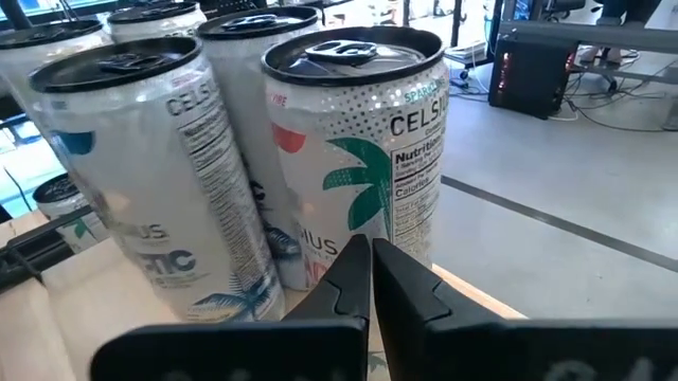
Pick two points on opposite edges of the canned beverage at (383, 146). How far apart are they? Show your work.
Physical span ≈ 5.5 cm
Edges: (280, 161), (443, 138)
Apparent span = sqrt((443 - 280)^2 + (161 - 138)^2) = 165 px
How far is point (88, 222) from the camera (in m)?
0.341
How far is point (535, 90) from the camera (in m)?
2.374
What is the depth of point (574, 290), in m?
1.307
